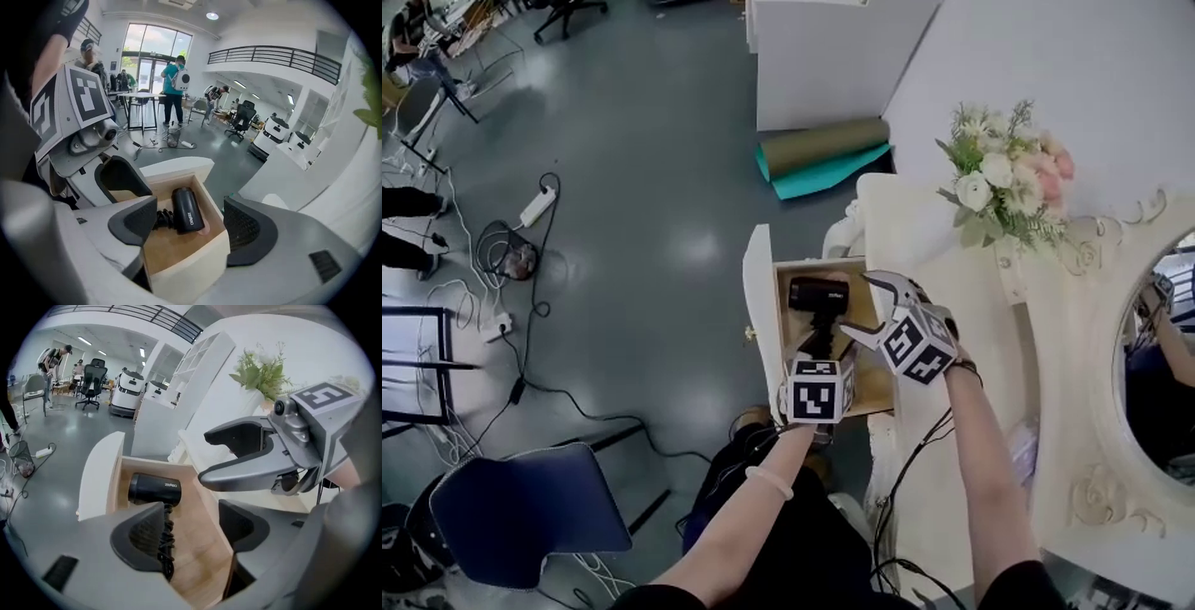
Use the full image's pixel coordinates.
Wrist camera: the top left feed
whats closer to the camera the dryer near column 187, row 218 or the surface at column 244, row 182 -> The dryer near column 187, row 218.
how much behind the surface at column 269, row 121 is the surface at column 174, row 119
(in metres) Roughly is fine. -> Looks like 1.1 metres.
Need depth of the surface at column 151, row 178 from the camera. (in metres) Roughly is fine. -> That's 0.2 metres.
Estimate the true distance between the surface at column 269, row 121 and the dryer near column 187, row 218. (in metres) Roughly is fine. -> Around 2.5 metres, point to point.
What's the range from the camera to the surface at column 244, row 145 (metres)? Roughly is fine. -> I'd say 2.5 metres.
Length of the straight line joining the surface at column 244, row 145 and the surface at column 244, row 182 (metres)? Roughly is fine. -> Around 1.5 metres.
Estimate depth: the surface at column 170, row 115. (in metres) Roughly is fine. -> 2.3 metres, roughly.
